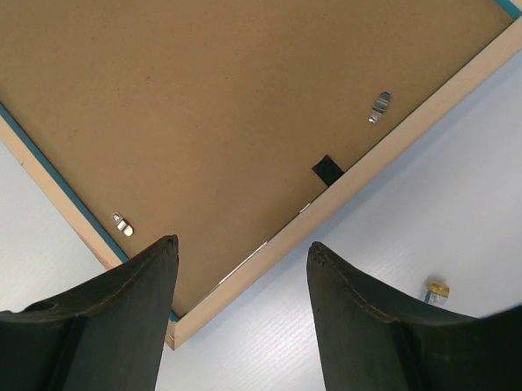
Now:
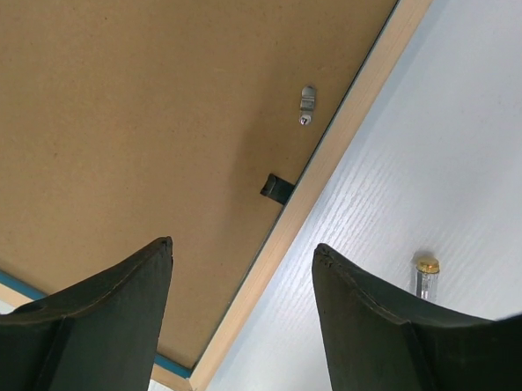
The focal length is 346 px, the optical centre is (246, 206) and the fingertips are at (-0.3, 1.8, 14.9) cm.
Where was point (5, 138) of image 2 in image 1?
[112, 51]
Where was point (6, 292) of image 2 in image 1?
[47, 180]
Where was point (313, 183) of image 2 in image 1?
[359, 176]
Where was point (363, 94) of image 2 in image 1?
[429, 113]
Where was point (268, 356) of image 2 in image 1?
[256, 332]
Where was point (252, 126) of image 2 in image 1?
[326, 109]
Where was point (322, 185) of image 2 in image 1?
[366, 181]
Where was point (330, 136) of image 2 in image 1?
[389, 139]
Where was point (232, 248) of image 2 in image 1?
[266, 211]
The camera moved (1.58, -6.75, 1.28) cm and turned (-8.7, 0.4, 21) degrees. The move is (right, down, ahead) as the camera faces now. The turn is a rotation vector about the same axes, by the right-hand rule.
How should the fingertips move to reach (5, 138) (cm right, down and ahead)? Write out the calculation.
Match in image 1: (112, 51)
Lens distortion: small
Without the rotation = (112, 51) rotated by (8.7, -0.4, -21) degrees = (39, 49)
Shift in y = 49 - 138 = -89 px
Pixels from centre = 49 - 206 = -157 px
Depth = (focal length · move down - pixels from centre · move ahead) / shift = (346 · (-6.75) - (-157) · 1.28) / (-89) = (-2335.5 - (-200.96)) / (-89) = -2134.54 / (-89) = 24.0 cm
Right of the camera ≈ -17.0 cm
Down from the camera ≈ -4.8 cm
Offset = (right, down, depth) - fingertips = (-17.0, -4.8, 24.0) - (-0.3, 1.8, 14.9) = (-16.7, -6.6, 9.1) cm
Would the fingertips close on that exact spot? no
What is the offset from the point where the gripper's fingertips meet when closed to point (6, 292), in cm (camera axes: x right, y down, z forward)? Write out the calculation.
Match in image 1: (47, 180)
Lens distortion: small
Without the rotation = (47, 180) rotated by (8.7, -0.4, -21) degrees = (37, 202)
Shift in y = 202 - 292 = -90 px
Pixels from centre = 202 - 206 = -4 px
Depth = (focal length · move down - pixels from centre · move ahead) / shift = (346 · (-6.75) - (-4) · 1.28) / (-90) = (-2335.5 - (-5.12)) / (-90) = -2330.38 / (-90) = 25.9 cm
Right of the camera ≈ -18.3 cm
Down from the camera ≈ 6.5 cm
Offset = (right, down, depth) - fingertips = (-18.3, 6.5, 25.9) - (-0.3, 1.8, 14.9) = (-18.0, 4.7, 11.0) cm
Would the fingertips close on that exact spot? no
